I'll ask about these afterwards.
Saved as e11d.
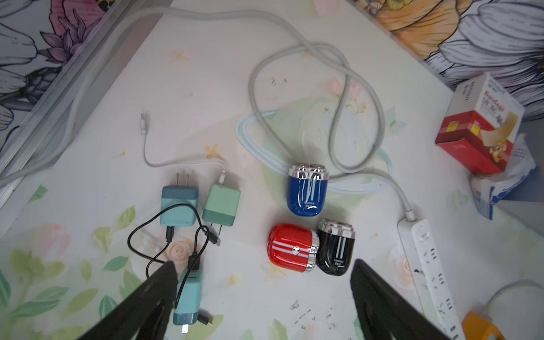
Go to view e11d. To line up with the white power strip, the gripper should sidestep right.
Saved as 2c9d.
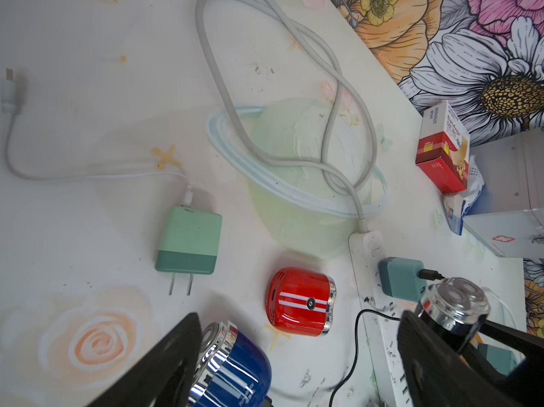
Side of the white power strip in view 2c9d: right.
